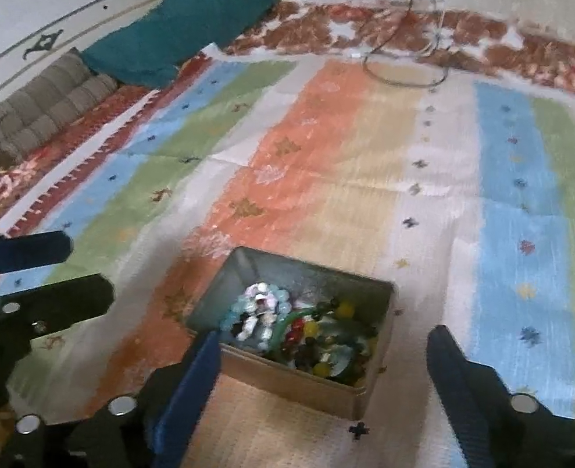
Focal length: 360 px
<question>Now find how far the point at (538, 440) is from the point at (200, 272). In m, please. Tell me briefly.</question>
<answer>Taking depth into account, the point at (200, 272) and the point at (538, 440) are 0.340 metres apart.</answer>
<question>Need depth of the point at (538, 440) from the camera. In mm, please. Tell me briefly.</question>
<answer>The depth of the point at (538, 440) is 54 millimetres.</answer>
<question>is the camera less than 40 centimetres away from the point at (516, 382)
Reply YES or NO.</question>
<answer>YES.</answer>
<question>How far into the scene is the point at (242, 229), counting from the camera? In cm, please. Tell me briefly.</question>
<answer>The point at (242, 229) appears at a camera distance of 40.2 centimetres.</answer>
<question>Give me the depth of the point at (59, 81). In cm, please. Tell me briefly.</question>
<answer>The distance between the lens and the point at (59, 81) is 73.1 centimetres.</answer>
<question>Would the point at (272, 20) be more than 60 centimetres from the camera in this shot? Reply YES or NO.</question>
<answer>YES.</answer>
